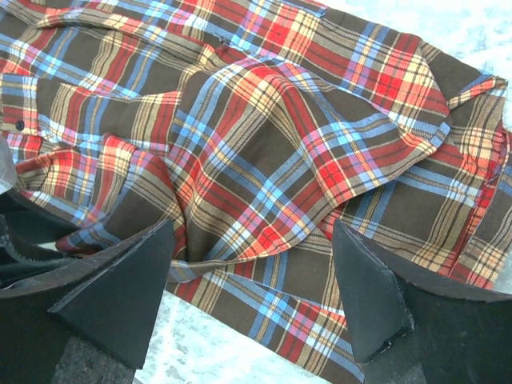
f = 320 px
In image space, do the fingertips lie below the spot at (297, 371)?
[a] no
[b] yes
[a] no
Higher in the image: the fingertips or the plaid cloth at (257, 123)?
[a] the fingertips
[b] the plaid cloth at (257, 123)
[b] the plaid cloth at (257, 123)
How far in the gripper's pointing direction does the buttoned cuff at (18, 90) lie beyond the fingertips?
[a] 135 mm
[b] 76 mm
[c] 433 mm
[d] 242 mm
[d] 242 mm
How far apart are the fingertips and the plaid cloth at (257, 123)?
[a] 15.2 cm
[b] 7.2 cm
[a] 15.2 cm
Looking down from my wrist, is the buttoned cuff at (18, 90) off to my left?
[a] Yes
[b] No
[a] Yes
